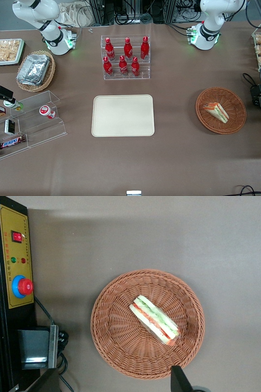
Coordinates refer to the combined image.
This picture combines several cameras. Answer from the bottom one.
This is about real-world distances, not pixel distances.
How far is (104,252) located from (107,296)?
0.125 metres

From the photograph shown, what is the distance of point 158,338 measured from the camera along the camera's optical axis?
0.428 m

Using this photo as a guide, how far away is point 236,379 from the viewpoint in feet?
1.740

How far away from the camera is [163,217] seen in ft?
1.653

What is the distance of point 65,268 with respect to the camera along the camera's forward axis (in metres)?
0.550

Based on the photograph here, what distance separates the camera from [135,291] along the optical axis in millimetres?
518

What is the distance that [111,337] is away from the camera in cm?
54.4

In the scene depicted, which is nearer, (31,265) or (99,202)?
(99,202)

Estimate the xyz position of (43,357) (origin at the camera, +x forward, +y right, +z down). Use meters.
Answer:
(0.522, -0.233, 0.172)

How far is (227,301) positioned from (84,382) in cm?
48.8

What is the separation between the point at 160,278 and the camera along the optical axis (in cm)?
47.3

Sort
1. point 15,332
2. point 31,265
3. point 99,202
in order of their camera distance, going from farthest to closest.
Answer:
point 31,265
point 99,202
point 15,332

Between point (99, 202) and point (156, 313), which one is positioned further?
point (99, 202)

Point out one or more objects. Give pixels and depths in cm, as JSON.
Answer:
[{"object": "basket", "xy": [147, 323], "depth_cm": 44.8}]

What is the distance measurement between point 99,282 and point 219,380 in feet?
1.481

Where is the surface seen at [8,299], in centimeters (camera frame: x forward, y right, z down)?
(45.8, -28.0, 1.3)

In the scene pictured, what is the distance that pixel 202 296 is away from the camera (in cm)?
51.5

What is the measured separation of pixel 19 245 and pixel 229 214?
0.533 meters
